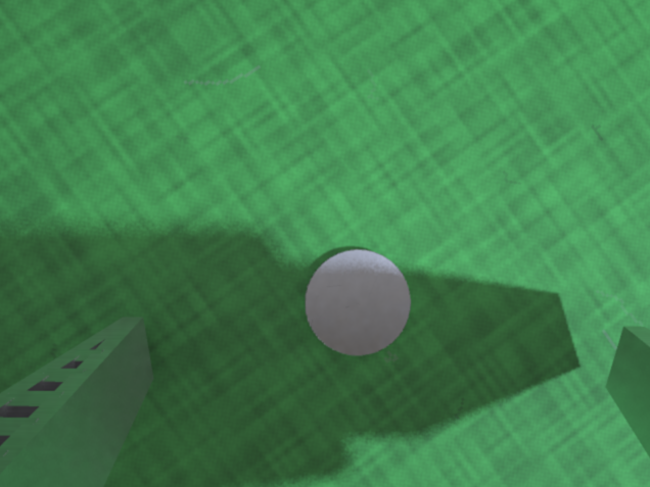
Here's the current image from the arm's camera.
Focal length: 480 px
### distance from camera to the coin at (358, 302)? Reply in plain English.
The distance between the lens and the coin at (358, 302) is 11.3 centimetres.

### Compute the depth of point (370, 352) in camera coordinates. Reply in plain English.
The distance from the camera to point (370, 352) comes out to 11.3 centimetres.

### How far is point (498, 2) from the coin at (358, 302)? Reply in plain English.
distance from point (498, 2) to the coin at (358, 302) is roughly 8.2 centimetres

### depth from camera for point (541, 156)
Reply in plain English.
Judging by eye, point (541, 156) is 11.8 centimetres from the camera.

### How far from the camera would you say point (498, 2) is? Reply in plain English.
In this image, the depth of point (498, 2) is roughly 11.8 centimetres.

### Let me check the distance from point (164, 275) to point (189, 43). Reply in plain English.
Between point (164, 275) and point (189, 43), the distance is 5.6 centimetres.

